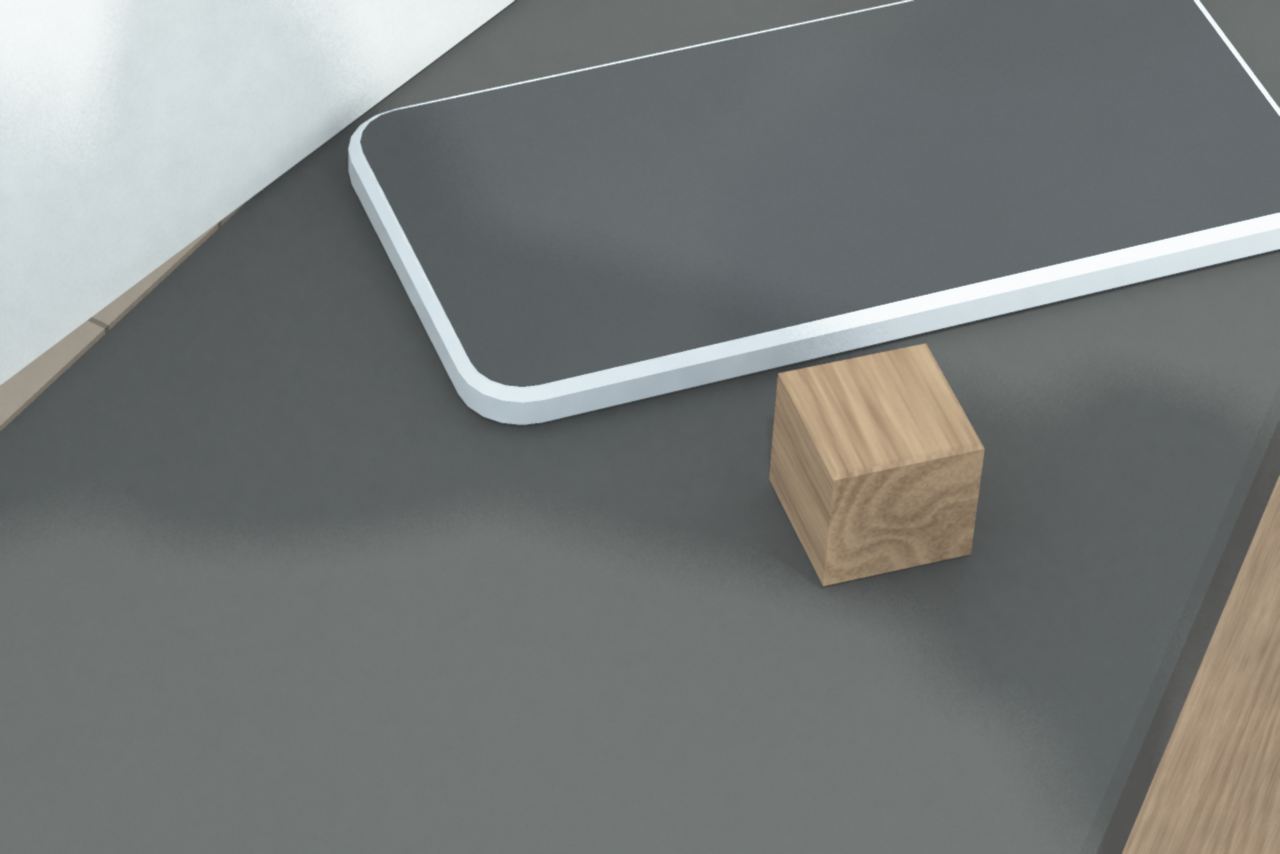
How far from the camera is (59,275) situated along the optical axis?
28.36 inches

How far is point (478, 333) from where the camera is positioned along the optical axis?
0.724 meters

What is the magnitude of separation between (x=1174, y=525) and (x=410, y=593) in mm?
123

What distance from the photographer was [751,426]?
0.723m

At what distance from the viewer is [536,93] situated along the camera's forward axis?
30.28 inches

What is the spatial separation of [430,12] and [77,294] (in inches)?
3.55

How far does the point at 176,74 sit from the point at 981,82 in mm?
146

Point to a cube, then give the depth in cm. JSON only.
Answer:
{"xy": [875, 464], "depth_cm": 68.2}

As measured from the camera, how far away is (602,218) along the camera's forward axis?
746 millimetres

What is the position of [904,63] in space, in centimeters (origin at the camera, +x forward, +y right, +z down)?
(77.9, 4.6, -6.4)

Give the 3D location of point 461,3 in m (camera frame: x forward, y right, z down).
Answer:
(0.784, -0.032, -0.075)

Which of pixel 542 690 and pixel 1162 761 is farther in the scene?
pixel 1162 761

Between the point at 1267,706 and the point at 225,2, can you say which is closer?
the point at 225,2

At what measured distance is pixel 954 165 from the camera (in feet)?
2.493

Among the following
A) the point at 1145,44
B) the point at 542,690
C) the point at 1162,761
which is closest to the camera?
the point at 542,690

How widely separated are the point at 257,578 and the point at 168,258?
0.247ft

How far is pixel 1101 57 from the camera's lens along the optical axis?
783 mm

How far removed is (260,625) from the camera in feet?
2.253
